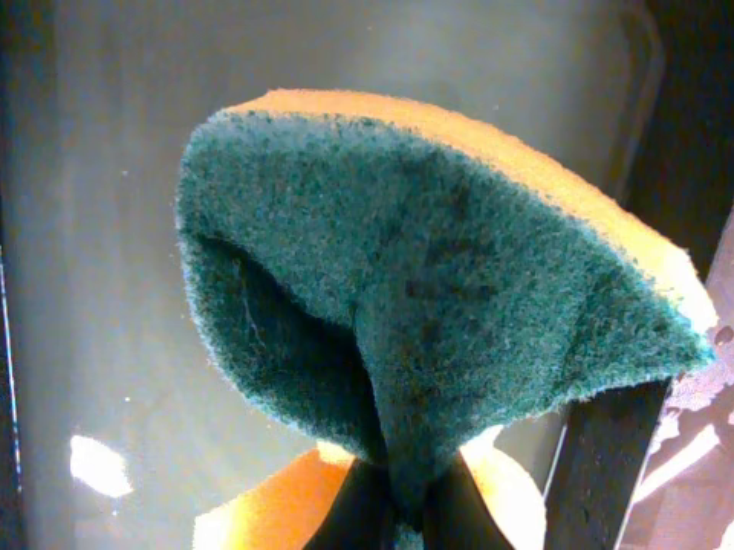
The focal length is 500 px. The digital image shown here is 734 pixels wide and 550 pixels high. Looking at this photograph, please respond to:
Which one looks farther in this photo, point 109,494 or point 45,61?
point 109,494

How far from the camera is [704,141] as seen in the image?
0.355ft

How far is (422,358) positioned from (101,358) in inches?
5.03

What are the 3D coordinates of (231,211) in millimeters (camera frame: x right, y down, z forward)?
(-19, -9, 73)

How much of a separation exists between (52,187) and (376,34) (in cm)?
10.0

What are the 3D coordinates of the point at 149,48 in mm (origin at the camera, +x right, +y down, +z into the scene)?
(-57, -60, 135)

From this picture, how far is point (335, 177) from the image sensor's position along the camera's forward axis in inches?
2.66

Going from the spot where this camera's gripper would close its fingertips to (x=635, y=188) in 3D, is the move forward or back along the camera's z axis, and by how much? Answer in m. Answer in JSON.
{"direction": "forward", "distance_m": 0.037}

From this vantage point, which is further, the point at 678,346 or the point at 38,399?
the point at 38,399

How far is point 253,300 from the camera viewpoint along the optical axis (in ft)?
0.26

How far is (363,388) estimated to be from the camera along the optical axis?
0.08 meters

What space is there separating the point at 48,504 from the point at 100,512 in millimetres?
17

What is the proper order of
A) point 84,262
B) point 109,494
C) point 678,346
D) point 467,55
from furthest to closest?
point 109,494 → point 84,262 → point 467,55 → point 678,346

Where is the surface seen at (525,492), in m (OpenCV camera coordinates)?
(0.032, 0.044, 0.097)

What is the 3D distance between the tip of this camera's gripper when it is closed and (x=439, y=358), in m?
0.03

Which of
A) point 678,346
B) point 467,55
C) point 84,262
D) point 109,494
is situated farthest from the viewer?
point 109,494

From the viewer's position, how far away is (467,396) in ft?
0.23

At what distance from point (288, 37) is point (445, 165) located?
8.9cm

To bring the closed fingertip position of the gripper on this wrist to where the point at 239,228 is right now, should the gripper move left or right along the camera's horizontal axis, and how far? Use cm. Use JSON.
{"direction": "left", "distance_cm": 2.7}

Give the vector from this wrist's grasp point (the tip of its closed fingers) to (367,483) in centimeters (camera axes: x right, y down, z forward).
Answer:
(-0.8, -0.4, -2.5)

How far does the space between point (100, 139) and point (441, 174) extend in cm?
11.7

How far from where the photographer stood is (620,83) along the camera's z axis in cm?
12.8

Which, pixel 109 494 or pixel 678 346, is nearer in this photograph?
pixel 678 346

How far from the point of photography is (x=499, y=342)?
6.8 cm

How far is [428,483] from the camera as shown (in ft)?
0.23

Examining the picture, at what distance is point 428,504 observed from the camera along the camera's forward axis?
64 millimetres
